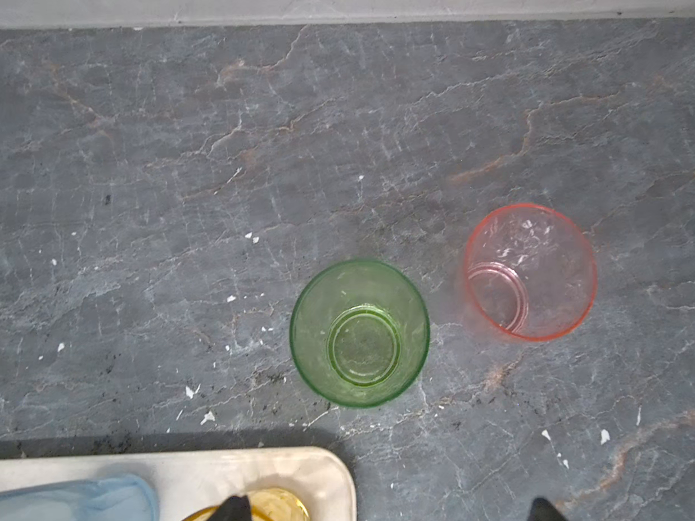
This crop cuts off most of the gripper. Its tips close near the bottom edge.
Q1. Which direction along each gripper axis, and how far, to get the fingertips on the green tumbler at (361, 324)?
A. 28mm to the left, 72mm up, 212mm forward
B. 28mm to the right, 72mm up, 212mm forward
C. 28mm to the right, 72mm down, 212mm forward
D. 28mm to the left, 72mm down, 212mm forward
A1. D

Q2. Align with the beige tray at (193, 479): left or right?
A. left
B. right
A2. A

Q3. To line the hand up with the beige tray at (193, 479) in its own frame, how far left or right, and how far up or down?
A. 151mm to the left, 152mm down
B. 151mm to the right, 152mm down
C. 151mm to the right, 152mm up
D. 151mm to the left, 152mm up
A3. A

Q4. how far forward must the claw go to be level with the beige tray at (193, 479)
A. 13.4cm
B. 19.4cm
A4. A

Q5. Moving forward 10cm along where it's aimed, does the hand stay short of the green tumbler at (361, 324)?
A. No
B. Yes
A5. B

